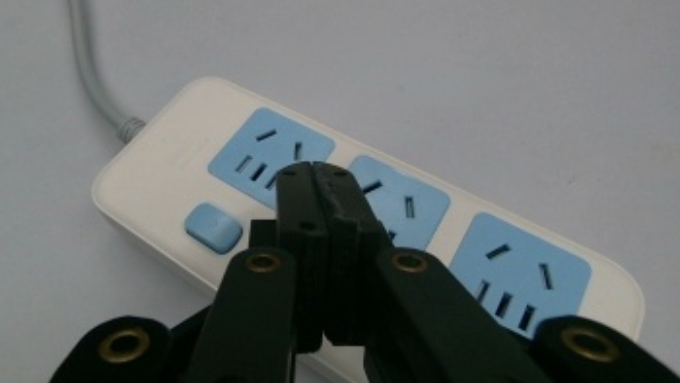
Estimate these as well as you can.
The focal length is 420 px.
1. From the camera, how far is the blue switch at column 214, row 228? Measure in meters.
0.134
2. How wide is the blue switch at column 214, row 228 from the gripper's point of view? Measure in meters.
0.012
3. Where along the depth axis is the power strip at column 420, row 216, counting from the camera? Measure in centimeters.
13.1
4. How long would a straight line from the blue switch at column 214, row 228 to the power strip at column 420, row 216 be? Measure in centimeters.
6.5
